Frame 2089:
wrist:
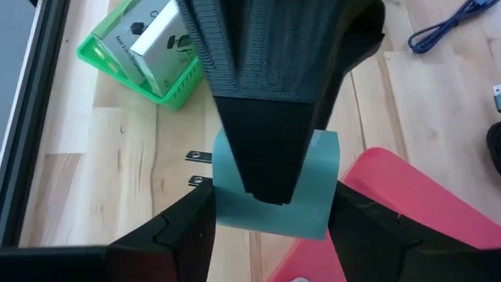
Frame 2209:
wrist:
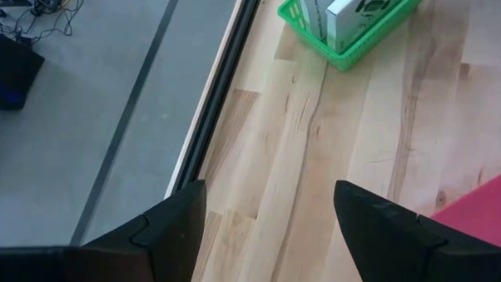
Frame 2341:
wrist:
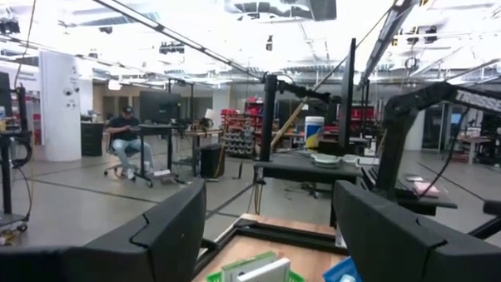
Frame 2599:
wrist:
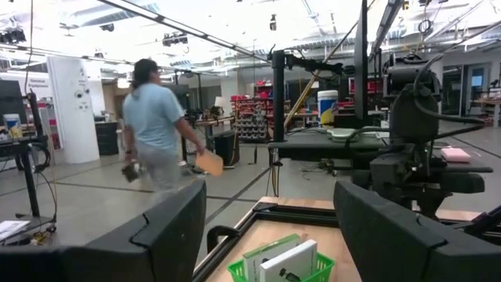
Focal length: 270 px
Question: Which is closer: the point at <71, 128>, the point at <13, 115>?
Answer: The point at <13, 115>.

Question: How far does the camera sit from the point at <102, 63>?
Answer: 512.3 centimetres.

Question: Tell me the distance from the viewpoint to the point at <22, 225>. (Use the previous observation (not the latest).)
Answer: 255.7 centimetres.

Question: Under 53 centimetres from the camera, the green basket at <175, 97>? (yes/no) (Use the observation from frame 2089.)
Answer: Yes.

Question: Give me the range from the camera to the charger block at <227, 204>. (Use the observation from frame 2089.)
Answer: 9.8 centimetres.

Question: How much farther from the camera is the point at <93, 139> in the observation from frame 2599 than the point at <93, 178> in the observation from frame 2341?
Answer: 76.5 centimetres.

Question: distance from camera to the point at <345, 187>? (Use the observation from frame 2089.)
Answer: 9.7 centimetres.

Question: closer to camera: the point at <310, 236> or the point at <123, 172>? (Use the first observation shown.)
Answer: The point at <310, 236>.

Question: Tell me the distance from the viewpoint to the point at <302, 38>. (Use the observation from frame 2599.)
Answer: 478.2 centimetres.

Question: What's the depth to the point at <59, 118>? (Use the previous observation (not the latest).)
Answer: 472.1 centimetres.

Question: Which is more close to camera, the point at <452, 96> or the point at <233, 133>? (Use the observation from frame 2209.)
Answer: The point at <452, 96>.

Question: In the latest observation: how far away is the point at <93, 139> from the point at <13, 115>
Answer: 278.7 centimetres.

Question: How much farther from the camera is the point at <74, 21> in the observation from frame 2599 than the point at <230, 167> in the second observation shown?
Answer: 383.9 centimetres.

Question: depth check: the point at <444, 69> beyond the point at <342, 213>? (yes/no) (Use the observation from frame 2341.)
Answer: Yes.

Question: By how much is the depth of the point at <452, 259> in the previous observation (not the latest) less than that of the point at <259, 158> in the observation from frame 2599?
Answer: 480.6 centimetres.

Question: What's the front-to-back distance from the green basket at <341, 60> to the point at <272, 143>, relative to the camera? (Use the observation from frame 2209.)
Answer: 5.2 centimetres.

